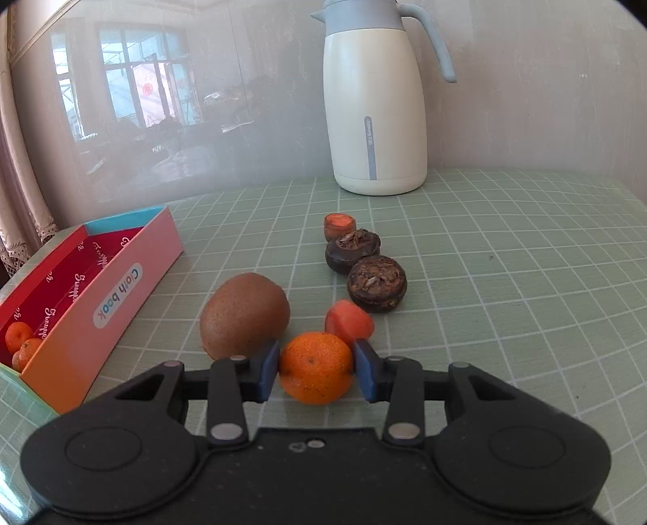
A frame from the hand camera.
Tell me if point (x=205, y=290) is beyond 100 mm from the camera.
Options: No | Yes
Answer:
Yes
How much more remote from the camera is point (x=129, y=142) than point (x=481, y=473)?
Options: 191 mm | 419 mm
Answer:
419 mm
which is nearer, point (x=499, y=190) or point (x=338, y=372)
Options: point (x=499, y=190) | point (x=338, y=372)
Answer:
point (x=338, y=372)
